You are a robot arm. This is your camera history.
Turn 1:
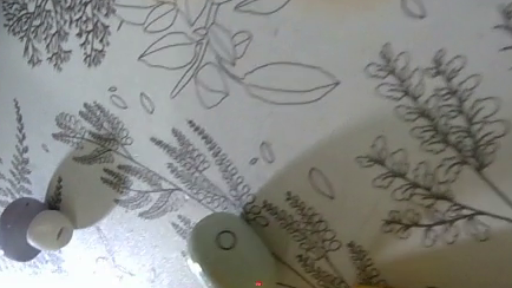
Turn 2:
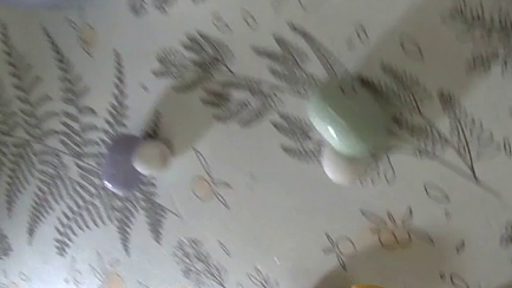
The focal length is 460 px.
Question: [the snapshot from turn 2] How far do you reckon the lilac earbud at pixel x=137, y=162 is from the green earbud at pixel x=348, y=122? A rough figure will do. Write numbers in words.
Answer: Three inches.

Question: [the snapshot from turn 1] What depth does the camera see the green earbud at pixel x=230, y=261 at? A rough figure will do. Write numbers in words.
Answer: Four inches.

